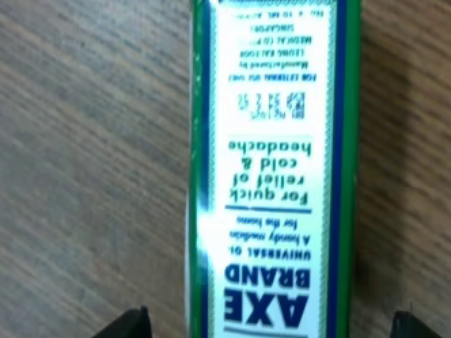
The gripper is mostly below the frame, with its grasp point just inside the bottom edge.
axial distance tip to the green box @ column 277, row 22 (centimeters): 0.9
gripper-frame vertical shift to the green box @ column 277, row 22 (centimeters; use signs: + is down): -6.2
